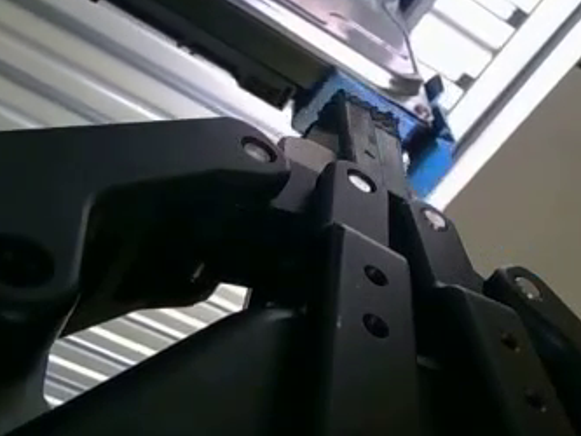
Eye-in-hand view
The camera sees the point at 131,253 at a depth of 101 mm.
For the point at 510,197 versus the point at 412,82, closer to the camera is the point at 412,82.
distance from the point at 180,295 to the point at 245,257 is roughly 13 mm
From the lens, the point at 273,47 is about 167 mm away.
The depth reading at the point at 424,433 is 77 mm.
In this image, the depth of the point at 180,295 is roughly 106 mm.
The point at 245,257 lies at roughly 113 mm from the camera.
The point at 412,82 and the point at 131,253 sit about 104 mm from each other.
